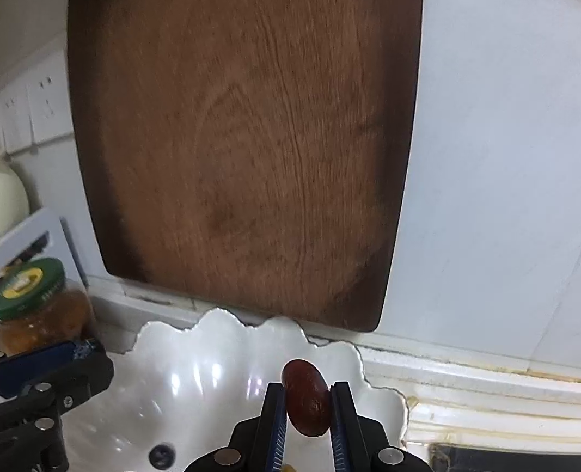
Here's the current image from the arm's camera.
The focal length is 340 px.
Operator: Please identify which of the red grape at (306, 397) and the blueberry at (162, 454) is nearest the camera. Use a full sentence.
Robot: Checking the red grape at (306, 397) against the blueberry at (162, 454), the one with less depth is the red grape.
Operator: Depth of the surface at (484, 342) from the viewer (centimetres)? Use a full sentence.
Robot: The range from the camera to the surface at (484, 342) is 24.5 cm.
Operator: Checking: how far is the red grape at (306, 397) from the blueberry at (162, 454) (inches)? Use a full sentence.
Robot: The distance separating the red grape at (306, 397) and the blueberry at (162, 454) is roughly 7.4 in.
